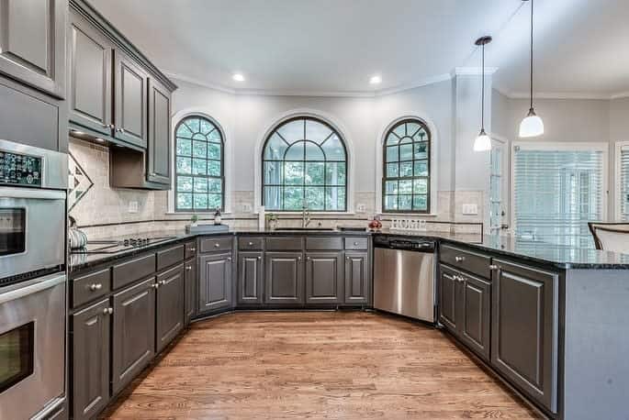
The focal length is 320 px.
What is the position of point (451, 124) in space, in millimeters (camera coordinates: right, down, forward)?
(1635, -1026, 3830)

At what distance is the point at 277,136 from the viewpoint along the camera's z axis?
4.46m

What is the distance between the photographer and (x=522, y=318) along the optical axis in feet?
6.50

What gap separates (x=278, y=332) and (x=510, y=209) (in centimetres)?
339

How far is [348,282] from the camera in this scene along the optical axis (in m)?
3.74

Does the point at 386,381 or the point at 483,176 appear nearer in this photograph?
the point at 386,381

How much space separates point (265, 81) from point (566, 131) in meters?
4.12

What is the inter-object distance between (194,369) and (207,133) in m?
2.86

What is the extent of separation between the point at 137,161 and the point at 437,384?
3017mm

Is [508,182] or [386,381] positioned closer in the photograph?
[386,381]

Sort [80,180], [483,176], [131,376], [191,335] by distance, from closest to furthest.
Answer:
[131,376], [80,180], [191,335], [483,176]

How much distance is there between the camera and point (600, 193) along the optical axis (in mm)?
4375

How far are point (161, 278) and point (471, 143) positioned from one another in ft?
11.5

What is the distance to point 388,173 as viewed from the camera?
14.3 ft

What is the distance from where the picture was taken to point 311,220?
4.39m

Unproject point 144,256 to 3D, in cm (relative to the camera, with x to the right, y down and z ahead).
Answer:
(-119, 32, 225)

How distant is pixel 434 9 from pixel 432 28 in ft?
1.00

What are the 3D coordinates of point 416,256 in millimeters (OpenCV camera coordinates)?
(1071, 487, 3369)

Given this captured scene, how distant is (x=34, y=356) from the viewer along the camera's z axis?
1317mm

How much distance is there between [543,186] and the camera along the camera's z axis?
14.2ft

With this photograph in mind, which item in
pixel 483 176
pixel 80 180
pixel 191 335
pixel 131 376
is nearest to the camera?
pixel 131 376

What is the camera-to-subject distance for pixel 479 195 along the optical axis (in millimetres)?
3715

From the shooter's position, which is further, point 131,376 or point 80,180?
point 80,180
